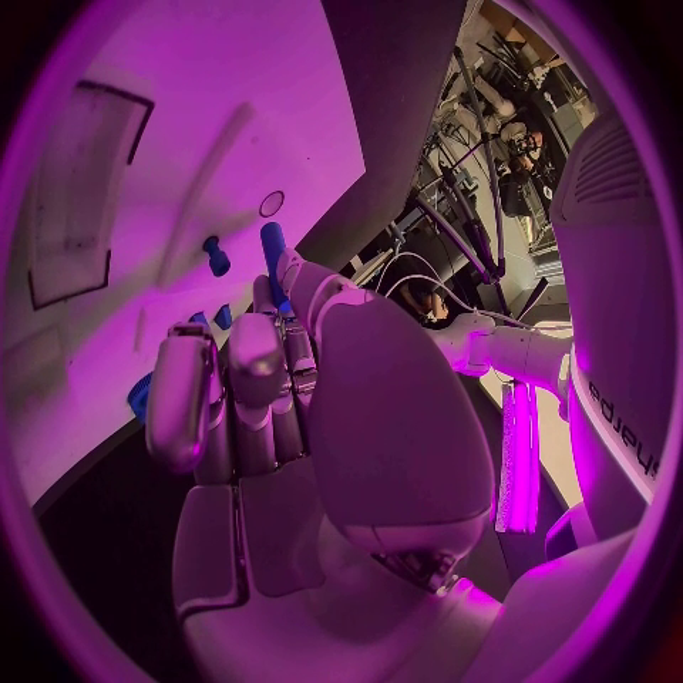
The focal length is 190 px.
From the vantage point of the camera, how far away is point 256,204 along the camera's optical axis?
0.117m

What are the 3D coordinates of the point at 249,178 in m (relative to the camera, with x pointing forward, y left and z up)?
(0.095, 0.053, 0.081)

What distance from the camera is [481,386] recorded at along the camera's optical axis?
178.9cm

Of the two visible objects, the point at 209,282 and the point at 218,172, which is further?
the point at 209,282

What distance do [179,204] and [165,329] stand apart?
0.104m

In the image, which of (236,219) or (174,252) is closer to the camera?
(174,252)

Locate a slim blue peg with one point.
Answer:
(272, 255)

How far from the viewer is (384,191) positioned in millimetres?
297

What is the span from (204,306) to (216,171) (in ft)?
0.399

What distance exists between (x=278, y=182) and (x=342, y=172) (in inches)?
3.27

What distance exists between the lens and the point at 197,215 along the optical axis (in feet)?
0.273

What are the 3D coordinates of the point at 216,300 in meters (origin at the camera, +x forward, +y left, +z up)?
(0.178, 0.125, 0.034)

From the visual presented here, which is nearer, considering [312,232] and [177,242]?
[177,242]

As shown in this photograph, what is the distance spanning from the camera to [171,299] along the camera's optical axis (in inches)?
4.55

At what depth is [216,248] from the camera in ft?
0.352

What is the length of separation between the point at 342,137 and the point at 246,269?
5.32 inches

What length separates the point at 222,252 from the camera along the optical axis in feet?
0.354

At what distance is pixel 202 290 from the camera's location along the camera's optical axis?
0.473 feet
